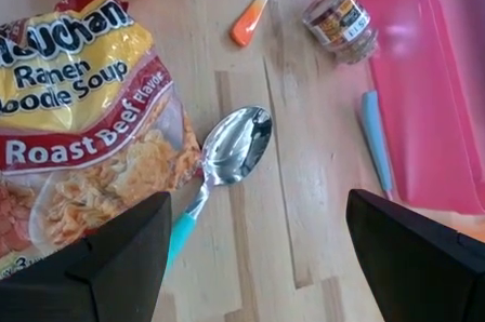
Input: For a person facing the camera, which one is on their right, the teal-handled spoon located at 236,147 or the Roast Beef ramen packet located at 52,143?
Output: The Roast Beef ramen packet
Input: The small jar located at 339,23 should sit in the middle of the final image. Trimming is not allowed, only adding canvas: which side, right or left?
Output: Right
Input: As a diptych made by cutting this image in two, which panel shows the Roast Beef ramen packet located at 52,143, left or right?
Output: Left
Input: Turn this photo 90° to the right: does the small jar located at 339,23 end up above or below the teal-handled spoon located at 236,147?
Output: Below
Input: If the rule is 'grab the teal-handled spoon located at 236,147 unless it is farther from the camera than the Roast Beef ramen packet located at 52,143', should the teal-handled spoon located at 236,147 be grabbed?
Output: No
